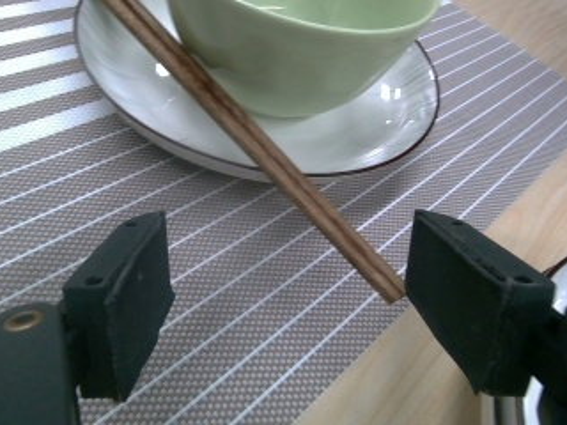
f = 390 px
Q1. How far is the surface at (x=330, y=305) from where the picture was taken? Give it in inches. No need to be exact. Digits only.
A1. 6

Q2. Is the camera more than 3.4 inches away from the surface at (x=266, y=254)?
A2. Yep

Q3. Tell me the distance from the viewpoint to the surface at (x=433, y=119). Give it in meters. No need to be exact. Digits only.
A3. 0.19

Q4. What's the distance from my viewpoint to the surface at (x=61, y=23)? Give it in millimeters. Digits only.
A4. 203

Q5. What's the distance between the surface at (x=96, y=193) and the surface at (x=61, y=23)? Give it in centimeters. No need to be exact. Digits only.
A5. 12

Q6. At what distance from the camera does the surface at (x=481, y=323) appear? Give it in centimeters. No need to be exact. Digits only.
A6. 8

